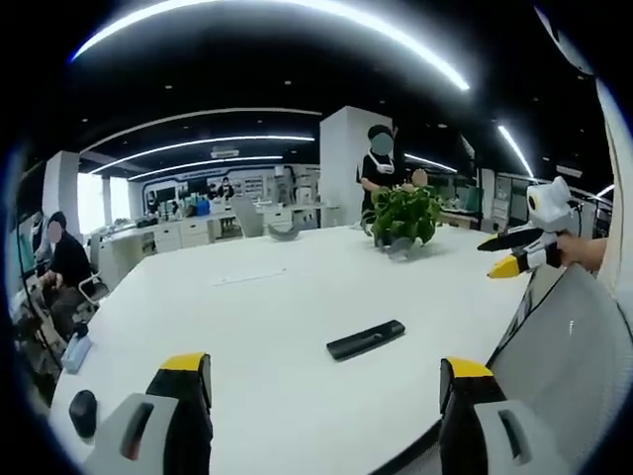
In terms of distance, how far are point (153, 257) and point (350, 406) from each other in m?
1.18

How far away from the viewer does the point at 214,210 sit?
2.89 meters

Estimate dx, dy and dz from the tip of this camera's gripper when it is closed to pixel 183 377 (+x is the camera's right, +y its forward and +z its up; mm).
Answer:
(-64, -57, -7)

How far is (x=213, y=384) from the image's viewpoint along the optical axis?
0.794ft

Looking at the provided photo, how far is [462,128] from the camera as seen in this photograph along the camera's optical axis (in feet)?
8.90

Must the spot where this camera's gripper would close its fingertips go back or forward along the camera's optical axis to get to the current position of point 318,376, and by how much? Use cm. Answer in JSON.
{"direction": "forward", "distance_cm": 15.6}

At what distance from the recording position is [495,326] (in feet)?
1.10

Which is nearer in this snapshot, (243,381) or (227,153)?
(243,381)

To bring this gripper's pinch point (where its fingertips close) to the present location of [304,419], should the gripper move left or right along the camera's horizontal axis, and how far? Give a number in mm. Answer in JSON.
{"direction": "left", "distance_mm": 27}

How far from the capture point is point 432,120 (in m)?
2.83

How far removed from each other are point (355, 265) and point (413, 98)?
10.432 feet

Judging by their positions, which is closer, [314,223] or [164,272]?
[164,272]

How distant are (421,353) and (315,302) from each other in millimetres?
276

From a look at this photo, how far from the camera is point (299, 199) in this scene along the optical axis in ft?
12.04

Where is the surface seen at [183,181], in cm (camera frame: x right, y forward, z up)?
(-371.6, 422.1, 189.2)

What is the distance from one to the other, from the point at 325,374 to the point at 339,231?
1048 millimetres

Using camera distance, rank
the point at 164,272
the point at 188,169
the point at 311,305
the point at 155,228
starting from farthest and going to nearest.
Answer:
the point at 188,169 > the point at 155,228 > the point at 164,272 > the point at 311,305

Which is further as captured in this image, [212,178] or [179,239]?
[212,178]

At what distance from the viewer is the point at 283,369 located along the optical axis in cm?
29.2

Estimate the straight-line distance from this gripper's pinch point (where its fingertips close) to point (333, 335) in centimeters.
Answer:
27.1

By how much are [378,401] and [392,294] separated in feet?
1.06

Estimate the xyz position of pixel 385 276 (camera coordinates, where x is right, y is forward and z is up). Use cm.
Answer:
(17.9, 62.5, -6.7)

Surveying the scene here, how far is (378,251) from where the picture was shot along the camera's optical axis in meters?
0.87

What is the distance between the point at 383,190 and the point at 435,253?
36.7 centimetres

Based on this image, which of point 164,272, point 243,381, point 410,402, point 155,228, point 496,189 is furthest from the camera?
point 496,189

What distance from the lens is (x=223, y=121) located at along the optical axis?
3166 mm

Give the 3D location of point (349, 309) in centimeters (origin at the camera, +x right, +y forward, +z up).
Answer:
(5.1, 46.4, -12.4)
